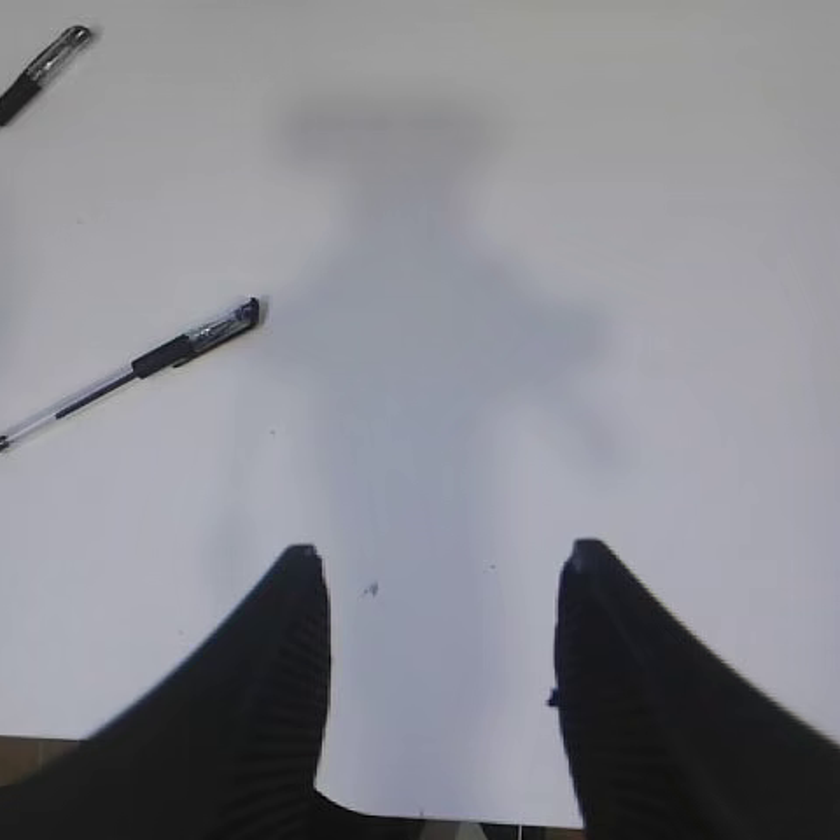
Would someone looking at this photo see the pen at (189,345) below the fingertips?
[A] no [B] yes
[A] no
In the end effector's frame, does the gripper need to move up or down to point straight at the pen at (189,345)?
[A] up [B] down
[B] down
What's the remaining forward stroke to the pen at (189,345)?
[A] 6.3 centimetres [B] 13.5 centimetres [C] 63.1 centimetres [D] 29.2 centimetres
[D] 29.2 centimetres
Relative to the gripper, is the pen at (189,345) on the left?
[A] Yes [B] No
[A] Yes
